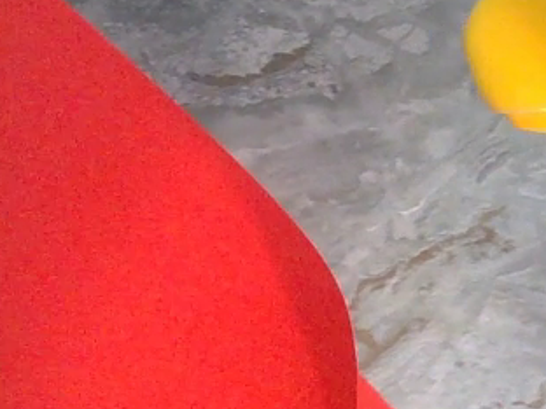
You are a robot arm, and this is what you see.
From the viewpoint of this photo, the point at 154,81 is 20 cm away.
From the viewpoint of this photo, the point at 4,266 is 17 cm away.
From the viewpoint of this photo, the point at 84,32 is 20 cm away.
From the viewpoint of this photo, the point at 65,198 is 18 cm away.
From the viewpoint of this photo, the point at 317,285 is 18 cm away.
